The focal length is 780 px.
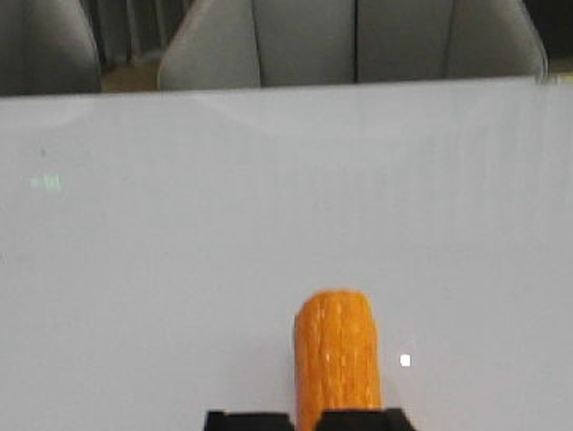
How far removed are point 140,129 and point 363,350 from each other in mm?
500

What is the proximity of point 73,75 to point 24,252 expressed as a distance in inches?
22.86

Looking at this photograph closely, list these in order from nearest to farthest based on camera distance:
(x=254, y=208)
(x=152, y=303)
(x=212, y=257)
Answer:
(x=152, y=303) → (x=212, y=257) → (x=254, y=208)

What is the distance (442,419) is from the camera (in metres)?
0.376

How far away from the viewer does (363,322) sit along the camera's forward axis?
0.381 metres

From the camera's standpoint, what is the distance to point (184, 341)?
451 mm

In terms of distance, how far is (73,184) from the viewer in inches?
26.82

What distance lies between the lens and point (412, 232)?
558mm

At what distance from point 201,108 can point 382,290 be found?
1.408ft

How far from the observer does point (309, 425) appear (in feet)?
1.073

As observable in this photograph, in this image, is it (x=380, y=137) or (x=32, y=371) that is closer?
(x=32, y=371)

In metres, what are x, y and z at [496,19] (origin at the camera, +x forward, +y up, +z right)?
(0.928, 0.228, 0.245)

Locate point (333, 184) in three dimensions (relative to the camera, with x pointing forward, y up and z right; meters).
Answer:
(0.647, 0.025, 0.039)

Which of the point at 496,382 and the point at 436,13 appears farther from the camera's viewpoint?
the point at 436,13

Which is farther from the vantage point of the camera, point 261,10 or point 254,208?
point 261,10

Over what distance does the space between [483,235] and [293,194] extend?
16.0cm

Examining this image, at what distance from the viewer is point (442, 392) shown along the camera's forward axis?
39.5cm

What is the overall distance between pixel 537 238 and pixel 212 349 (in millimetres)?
244

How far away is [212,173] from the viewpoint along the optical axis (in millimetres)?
684

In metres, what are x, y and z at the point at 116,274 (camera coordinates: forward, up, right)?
(0.529, -0.040, -0.115)

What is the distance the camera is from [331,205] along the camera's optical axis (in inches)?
23.96

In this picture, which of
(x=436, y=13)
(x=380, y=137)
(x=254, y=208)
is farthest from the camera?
(x=436, y=13)

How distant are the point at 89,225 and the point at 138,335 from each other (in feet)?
0.555
